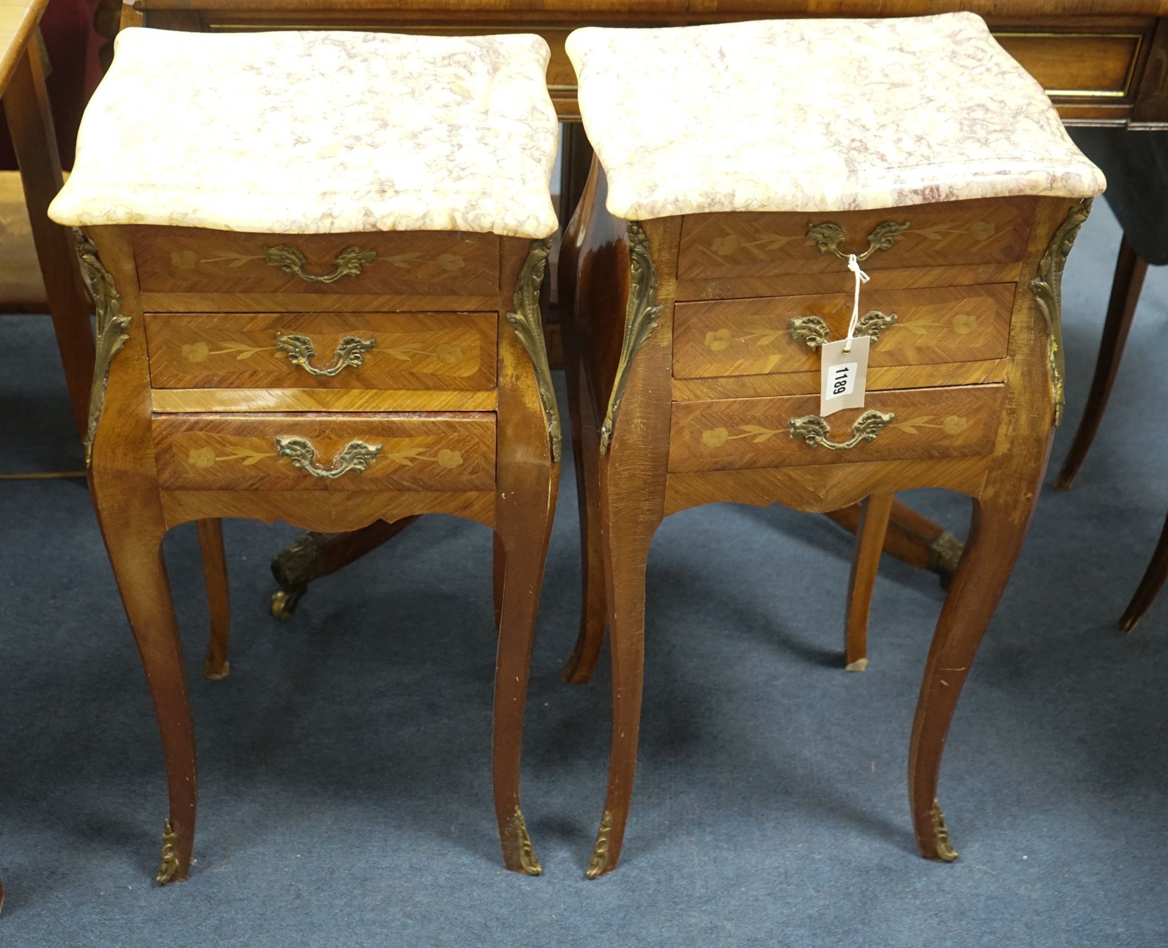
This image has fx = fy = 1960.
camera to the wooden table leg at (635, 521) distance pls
About 1.48m
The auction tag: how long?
About 0.06m
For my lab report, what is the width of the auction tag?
About 0.04m
